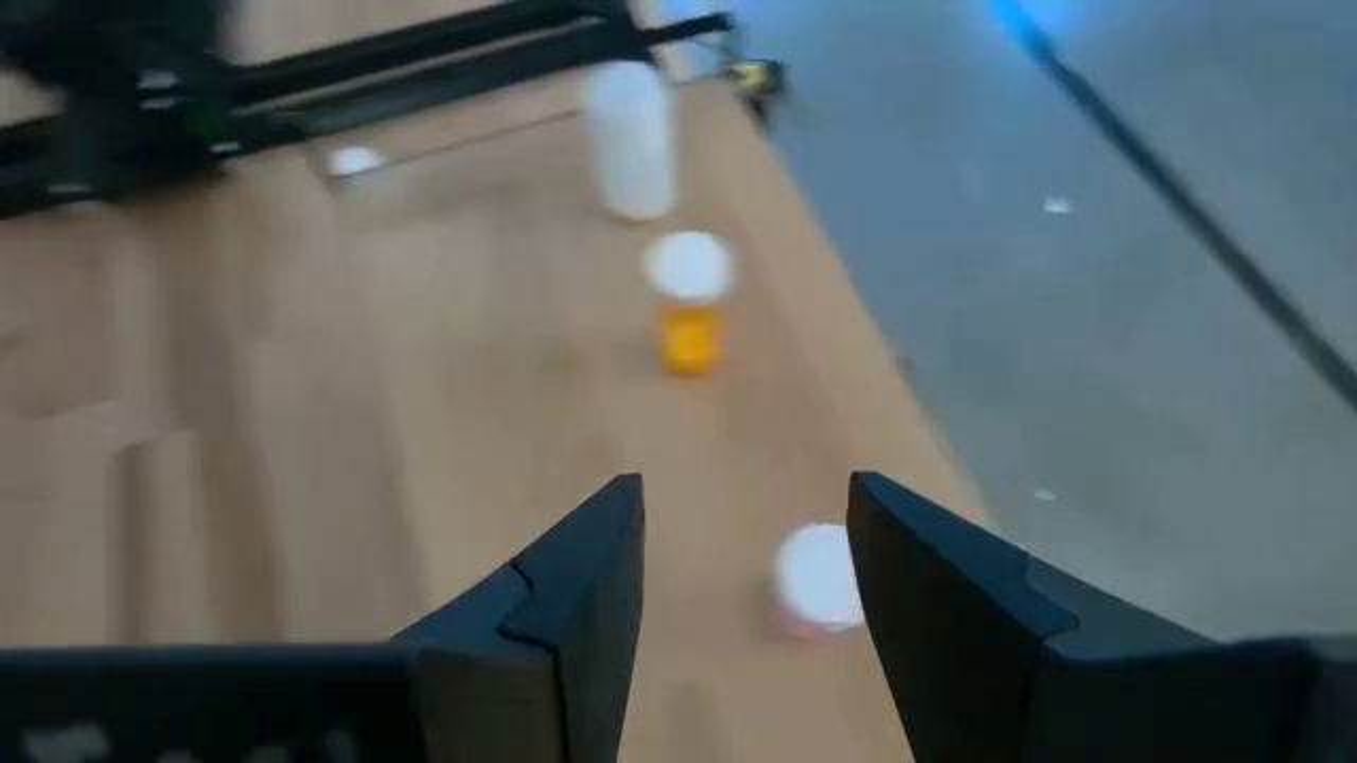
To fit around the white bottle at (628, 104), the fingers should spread 0.033 m.
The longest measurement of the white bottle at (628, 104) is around 0.063 m.
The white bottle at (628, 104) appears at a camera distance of 0.260 m.
